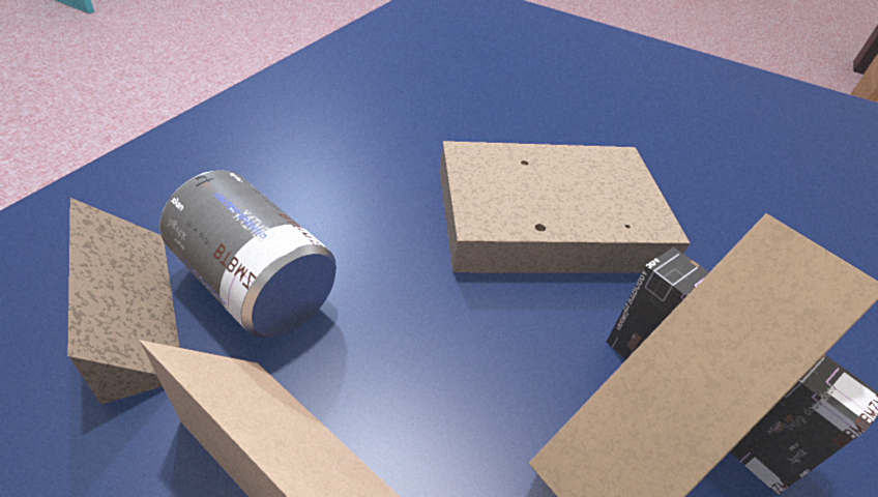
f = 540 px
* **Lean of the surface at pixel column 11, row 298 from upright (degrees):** 90
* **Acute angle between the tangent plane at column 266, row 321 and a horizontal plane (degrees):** 90
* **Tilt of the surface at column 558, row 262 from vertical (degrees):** 0
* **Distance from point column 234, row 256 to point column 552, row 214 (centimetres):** 24.5
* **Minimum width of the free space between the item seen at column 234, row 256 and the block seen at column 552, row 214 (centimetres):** 9.3
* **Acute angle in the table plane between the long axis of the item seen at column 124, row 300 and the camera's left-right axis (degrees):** 66
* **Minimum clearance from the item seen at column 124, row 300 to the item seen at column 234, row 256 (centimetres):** 1.8
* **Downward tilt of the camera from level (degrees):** 45
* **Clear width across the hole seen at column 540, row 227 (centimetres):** 0.9
